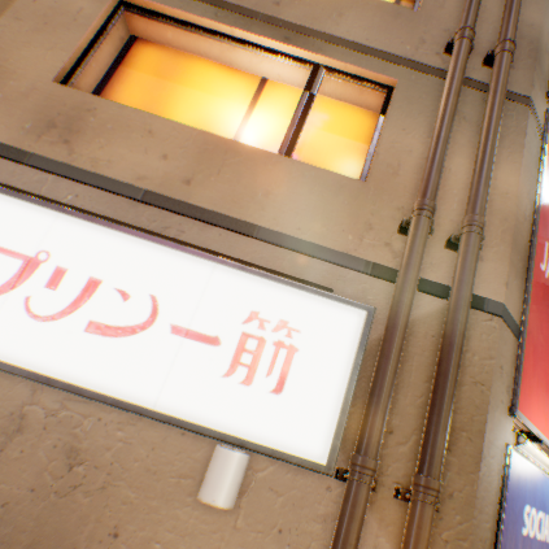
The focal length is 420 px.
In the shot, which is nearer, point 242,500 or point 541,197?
point 242,500

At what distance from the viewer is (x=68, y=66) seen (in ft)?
17.3

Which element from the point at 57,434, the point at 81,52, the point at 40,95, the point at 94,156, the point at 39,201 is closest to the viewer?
the point at 57,434

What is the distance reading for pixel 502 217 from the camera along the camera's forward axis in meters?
4.53

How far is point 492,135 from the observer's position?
450cm

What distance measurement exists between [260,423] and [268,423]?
64 millimetres

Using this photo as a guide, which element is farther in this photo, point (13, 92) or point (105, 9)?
point (105, 9)

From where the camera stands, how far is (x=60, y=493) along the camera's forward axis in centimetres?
344

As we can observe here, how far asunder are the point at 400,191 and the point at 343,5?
298 cm

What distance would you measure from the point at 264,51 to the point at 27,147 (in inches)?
119

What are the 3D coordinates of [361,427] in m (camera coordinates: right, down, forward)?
(0.73, 1.28, 3.35)

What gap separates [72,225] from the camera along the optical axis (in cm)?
413

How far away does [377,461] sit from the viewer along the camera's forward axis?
319 centimetres

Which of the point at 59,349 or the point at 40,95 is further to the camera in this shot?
the point at 40,95

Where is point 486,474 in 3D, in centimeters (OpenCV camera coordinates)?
(197, 186, 359)

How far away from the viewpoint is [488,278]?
4228mm

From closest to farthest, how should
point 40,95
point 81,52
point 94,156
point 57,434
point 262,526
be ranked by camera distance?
point 262,526 < point 57,434 < point 94,156 < point 40,95 < point 81,52

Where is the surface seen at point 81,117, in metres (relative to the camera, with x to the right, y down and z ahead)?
(-2.10, -1.72, 4.92)

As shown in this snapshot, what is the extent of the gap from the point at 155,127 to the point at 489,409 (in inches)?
181

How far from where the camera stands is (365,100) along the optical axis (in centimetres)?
573

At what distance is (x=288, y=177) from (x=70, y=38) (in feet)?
10.4

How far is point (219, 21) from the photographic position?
5578 millimetres

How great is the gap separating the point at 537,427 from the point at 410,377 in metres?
2.20
